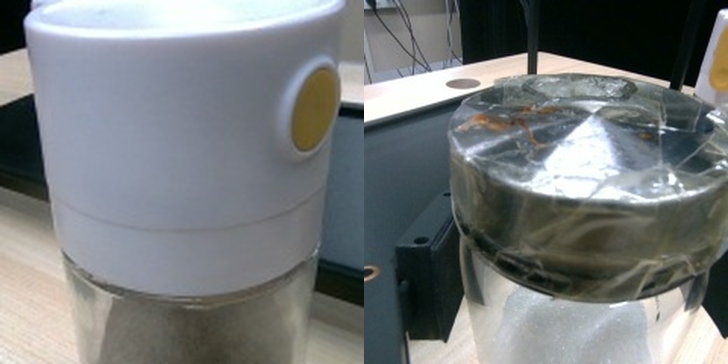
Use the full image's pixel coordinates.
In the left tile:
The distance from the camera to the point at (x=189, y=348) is 11 cm.
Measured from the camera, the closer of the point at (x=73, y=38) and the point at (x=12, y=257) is the point at (x=73, y=38).
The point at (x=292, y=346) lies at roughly 13 cm from the camera.
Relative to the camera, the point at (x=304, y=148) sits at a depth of 10 cm.
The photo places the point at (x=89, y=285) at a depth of 11 cm.
